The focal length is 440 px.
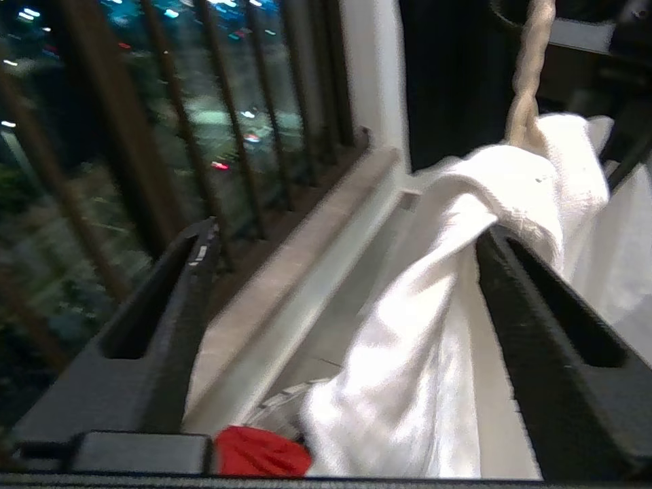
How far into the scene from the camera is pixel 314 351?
1.160 m

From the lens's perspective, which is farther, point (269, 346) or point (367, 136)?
point (367, 136)

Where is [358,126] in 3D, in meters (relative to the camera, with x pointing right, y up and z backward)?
(0.099, 0.364, -1.379)

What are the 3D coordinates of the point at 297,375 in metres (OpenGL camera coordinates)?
(-0.073, -0.332, -1.113)

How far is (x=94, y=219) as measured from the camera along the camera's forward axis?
68.0cm

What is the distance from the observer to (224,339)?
0.887 m

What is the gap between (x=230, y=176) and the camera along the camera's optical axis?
3.112 ft

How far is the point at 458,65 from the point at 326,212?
1.781 feet

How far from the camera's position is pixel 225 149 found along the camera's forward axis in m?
0.921

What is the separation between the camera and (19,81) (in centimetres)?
55.4

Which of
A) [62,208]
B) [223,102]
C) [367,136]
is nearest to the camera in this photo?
[62,208]

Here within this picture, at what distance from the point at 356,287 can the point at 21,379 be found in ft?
2.842

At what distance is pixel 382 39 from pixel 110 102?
0.857 m

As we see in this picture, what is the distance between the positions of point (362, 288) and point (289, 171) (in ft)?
1.362

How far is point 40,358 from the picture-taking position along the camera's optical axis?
639mm

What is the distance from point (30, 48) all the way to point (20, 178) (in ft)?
0.557

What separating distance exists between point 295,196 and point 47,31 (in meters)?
0.665

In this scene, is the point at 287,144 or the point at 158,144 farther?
the point at 287,144

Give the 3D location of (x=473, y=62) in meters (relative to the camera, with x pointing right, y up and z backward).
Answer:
(0.236, 0.292, -0.723)

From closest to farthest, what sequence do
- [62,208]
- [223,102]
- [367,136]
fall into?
[62,208]
[223,102]
[367,136]

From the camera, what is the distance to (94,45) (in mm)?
609

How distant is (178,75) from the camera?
784mm

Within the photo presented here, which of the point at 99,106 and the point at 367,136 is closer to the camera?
the point at 99,106
